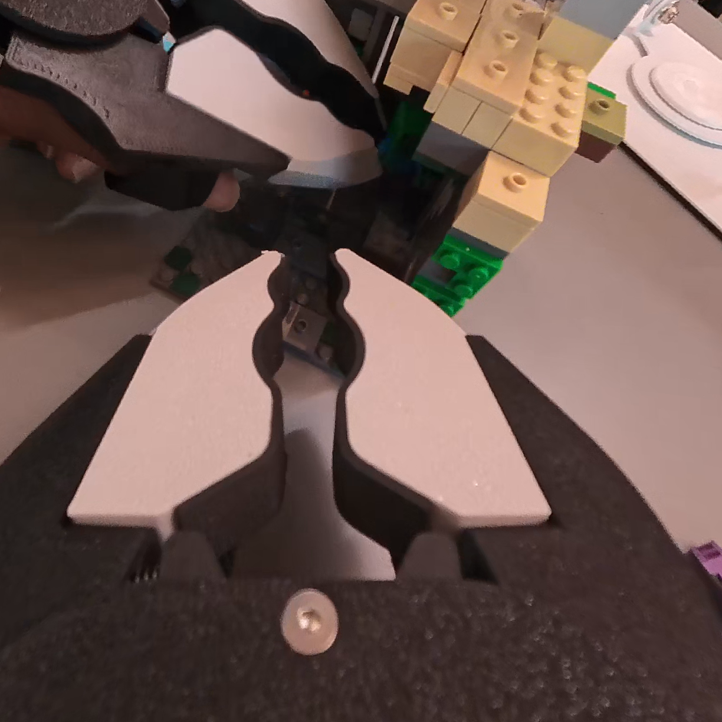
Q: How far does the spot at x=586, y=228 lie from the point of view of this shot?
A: 0.246 metres.
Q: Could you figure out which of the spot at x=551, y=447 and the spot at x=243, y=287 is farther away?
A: The spot at x=243, y=287.
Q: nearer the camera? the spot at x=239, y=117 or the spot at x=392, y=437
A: The spot at x=392, y=437.
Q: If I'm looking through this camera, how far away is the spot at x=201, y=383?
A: 0.083 metres.
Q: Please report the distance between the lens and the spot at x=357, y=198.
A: 0.198 metres.
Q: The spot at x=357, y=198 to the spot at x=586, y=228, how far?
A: 0.124 metres.
